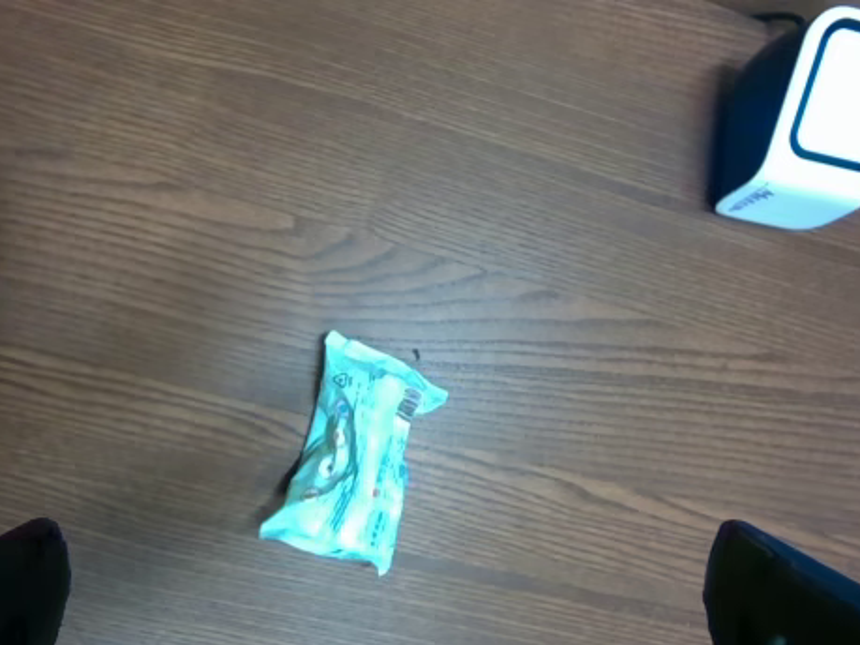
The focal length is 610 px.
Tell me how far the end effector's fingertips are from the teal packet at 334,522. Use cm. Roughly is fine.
26
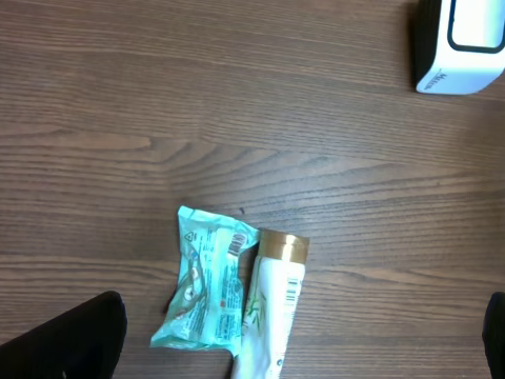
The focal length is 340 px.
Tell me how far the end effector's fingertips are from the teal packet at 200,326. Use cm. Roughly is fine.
24
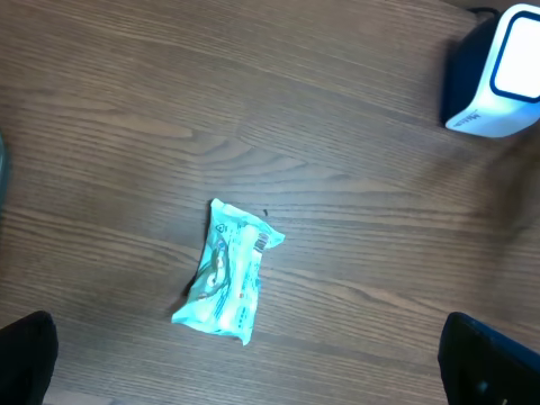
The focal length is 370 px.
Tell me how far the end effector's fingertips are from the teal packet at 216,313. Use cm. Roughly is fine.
26
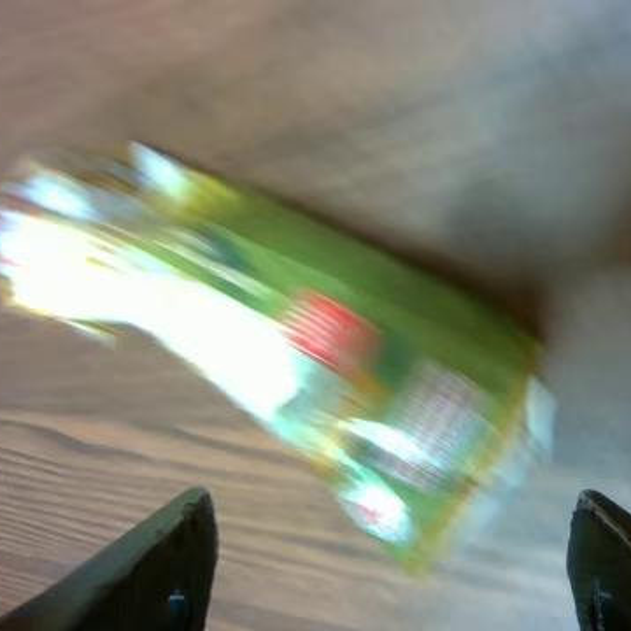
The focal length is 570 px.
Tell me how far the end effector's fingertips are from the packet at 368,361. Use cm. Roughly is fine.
5
